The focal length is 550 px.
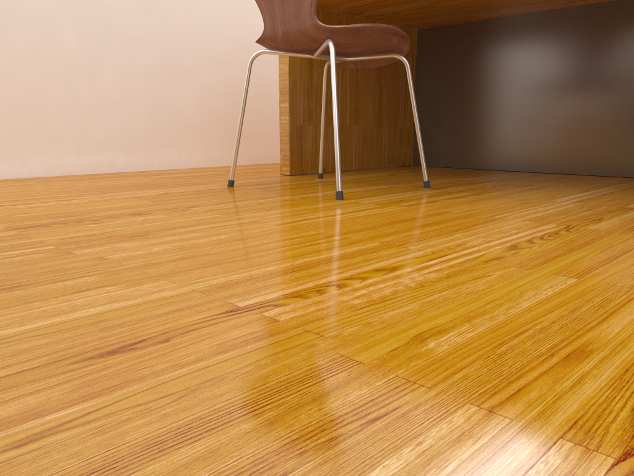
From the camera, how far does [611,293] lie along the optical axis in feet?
1.77

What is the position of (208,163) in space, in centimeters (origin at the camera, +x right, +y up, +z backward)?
(-46, 31, -231)

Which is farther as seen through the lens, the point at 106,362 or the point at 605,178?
the point at 605,178

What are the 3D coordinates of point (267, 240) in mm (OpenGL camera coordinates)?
(-71, -4, -795)

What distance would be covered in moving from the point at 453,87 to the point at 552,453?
208 centimetres

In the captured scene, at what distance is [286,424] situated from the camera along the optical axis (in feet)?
0.99

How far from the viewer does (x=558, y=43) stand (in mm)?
1888

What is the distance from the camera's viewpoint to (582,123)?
187 cm

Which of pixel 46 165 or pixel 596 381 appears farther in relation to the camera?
pixel 46 165

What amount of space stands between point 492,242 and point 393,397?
506 mm

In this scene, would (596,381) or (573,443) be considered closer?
(573,443)

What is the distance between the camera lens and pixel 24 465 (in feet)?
0.87

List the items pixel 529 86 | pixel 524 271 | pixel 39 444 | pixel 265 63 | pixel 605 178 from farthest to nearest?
pixel 265 63, pixel 529 86, pixel 605 178, pixel 524 271, pixel 39 444

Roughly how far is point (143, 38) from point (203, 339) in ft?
6.21

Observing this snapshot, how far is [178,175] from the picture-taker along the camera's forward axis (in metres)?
1.89

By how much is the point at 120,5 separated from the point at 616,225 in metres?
1.78

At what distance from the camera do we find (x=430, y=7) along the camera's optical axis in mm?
1855

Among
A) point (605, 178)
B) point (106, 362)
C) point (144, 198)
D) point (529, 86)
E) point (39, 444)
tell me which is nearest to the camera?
point (39, 444)

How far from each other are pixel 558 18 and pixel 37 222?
69.3 inches

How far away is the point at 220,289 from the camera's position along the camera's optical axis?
0.55 m

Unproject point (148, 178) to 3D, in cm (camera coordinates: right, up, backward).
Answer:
(-55, 20, -180)

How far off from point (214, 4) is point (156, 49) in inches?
13.3

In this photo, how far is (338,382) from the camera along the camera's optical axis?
1.15ft
